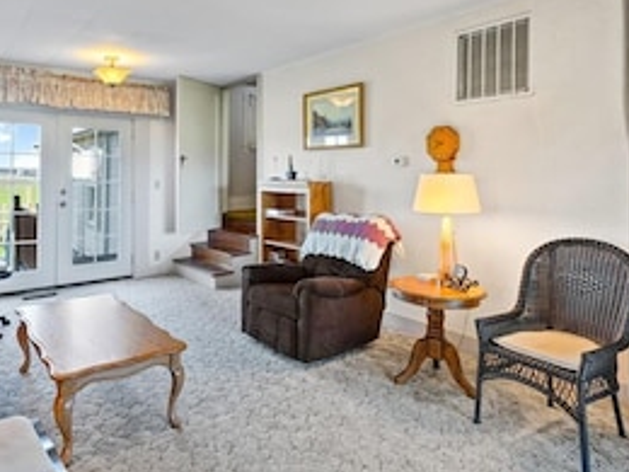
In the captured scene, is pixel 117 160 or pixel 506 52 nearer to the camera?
pixel 506 52

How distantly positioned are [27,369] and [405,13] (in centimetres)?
353

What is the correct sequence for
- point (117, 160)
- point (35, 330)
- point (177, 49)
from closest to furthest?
1. point (35, 330)
2. point (177, 49)
3. point (117, 160)

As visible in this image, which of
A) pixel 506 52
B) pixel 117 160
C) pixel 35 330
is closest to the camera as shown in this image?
pixel 35 330

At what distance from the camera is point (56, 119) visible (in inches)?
207

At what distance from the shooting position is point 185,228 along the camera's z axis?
630 cm

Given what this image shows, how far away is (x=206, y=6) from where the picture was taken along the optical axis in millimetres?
3369

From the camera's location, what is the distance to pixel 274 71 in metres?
5.41

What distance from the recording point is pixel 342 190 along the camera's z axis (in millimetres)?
4861

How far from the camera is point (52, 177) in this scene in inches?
211

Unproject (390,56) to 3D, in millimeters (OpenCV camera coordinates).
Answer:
(589, -1546, 4248)

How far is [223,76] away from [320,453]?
4.54 metres

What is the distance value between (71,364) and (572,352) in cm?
228

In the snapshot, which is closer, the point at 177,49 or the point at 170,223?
the point at 177,49

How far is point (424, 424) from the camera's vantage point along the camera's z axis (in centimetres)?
282

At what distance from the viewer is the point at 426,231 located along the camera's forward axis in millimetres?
4190

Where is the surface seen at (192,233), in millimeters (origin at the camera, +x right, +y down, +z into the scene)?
(-1616, -100, 6402)

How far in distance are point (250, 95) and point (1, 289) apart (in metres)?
3.77

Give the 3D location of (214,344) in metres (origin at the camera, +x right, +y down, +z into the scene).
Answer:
(-0.79, 0.75, 3.86)

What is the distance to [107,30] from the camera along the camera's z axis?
3855 millimetres

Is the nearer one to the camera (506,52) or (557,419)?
(557,419)

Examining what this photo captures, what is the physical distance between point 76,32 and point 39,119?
5.49 feet

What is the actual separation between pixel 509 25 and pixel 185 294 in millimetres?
3858
